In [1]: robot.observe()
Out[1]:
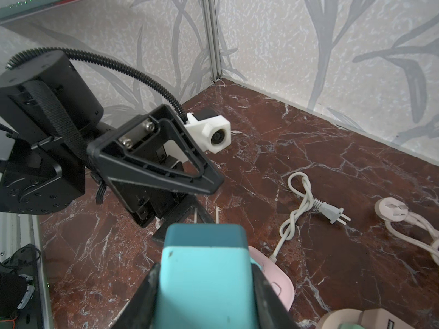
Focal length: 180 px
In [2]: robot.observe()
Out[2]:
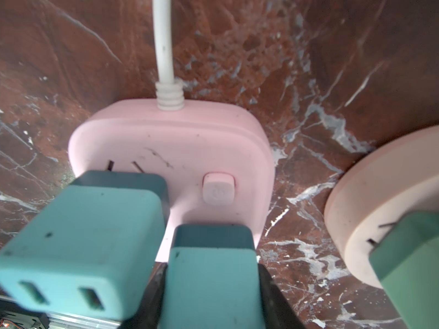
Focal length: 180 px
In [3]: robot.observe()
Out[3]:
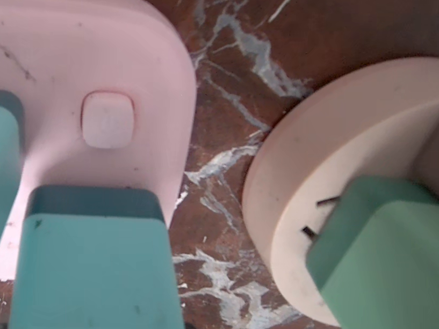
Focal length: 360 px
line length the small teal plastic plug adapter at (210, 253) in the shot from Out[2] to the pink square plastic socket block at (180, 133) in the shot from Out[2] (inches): 2.0
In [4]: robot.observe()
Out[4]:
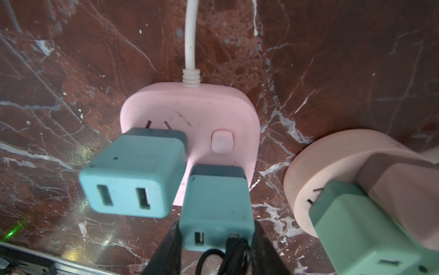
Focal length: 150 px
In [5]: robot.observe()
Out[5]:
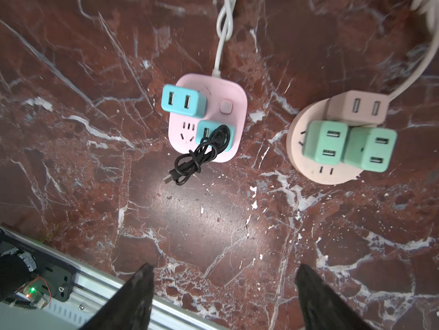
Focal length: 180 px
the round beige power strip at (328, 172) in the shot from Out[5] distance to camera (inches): 9.2
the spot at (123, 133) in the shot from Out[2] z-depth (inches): 3.0
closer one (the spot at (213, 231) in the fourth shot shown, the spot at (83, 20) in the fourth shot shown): spot at (213, 231) in the fourth shot shown
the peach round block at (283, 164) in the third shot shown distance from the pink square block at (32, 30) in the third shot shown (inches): 3.8
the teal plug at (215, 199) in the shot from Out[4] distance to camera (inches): 3.5
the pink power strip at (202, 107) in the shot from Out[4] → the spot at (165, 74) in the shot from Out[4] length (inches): 1.8
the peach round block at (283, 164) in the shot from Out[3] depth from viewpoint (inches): 5.7
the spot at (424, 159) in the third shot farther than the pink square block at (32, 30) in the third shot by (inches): 2.2
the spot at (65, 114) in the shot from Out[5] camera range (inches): 11.9
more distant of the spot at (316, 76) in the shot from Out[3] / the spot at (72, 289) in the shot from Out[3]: spot at (316, 76) in the shot from Out[3]
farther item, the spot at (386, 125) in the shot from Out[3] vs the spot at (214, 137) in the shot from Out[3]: spot at (214, 137) in the shot from Out[3]
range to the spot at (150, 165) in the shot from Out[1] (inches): 4.6
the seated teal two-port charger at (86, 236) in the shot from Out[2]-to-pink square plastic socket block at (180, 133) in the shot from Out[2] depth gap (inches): 0.8
